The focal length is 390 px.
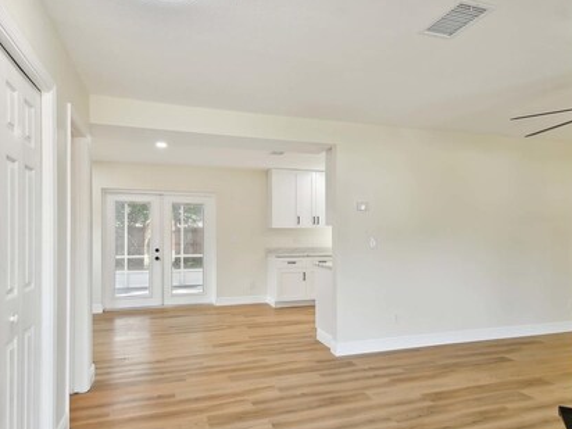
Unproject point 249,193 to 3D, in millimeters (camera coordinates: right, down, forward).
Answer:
(-662, -365, 7190)

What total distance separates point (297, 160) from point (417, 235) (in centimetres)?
249

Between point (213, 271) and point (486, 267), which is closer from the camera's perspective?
point (486, 267)

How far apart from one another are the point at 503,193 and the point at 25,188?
15.8 feet

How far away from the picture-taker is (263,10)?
2098 mm

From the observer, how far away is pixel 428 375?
3.45m

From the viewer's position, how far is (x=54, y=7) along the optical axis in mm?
2111

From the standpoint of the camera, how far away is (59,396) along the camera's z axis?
233cm

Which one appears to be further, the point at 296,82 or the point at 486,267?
the point at 486,267

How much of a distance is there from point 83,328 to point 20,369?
1.34 metres

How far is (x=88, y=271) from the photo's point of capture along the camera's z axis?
10.5 feet

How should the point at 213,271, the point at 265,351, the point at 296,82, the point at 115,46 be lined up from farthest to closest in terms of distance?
the point at 213,271 → the point at 265,351 → the point at 296,82 → the point at 115,46

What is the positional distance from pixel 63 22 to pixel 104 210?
468 cm

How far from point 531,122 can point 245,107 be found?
118 inches

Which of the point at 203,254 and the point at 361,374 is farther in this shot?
the point at 203,254

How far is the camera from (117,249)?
658 centimetres

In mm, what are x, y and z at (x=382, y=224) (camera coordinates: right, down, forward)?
(1080, 117, 4293)

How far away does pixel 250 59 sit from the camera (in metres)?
2.66

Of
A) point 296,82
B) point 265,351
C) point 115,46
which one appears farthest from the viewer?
point 265,351

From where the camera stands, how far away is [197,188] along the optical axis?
22.7 feet

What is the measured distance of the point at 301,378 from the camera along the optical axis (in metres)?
3.41

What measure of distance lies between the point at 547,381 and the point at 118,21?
424 cm

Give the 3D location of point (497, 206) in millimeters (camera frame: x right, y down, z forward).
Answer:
(2588, -93, 4678)
